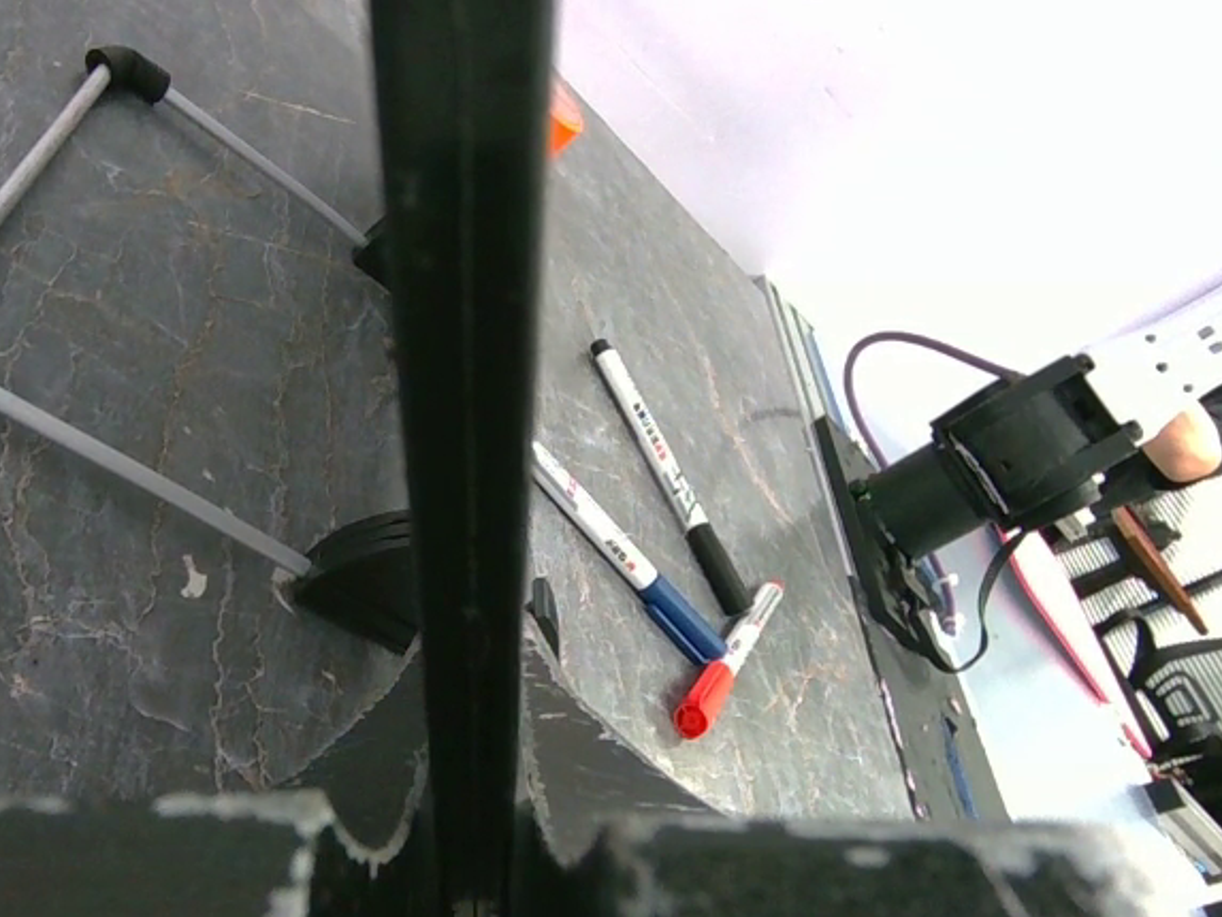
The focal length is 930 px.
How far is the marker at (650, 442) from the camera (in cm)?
42.0
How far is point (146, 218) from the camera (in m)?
0.256
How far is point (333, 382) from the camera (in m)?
0.279
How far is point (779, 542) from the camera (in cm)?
48.8
